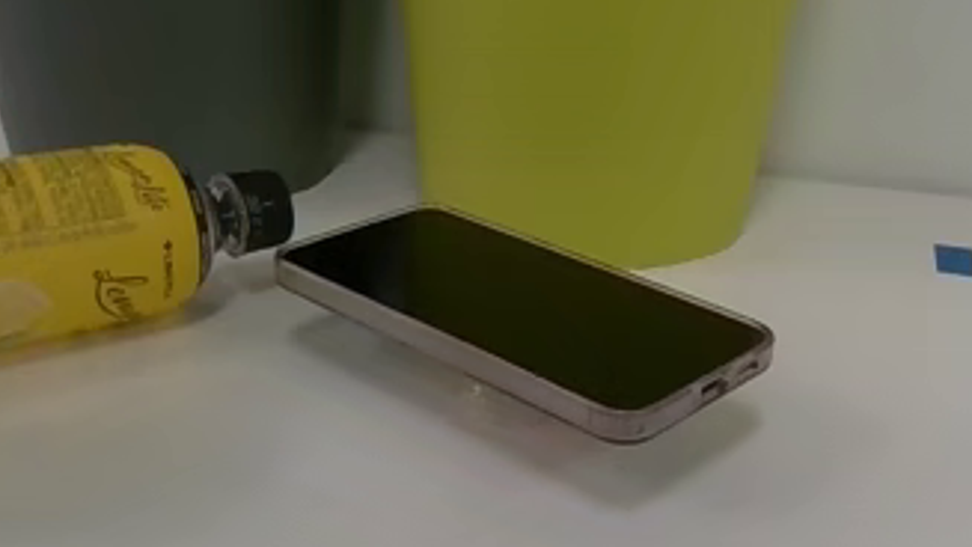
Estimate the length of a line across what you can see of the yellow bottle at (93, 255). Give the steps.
Actual span: about 6.5 cm
Opposite edges: (79, 149), (104, 332)
Span in the image = sqrt((104 - 79)^2 + (332 - 149)^2) = 185 px
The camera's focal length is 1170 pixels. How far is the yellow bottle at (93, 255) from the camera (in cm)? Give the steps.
Distance from the camera = focal length * actual span / span in the image = 1170 * 6.5 / 185 = 41.1 cm
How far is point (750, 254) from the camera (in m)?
0.544
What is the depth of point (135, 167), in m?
0.413
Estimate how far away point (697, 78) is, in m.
0.488
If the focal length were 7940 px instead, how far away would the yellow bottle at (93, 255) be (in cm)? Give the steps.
Distance from the camera = focal length * actual span / span in the image = 7940 * 6.5 / 185 = 279.0 cm
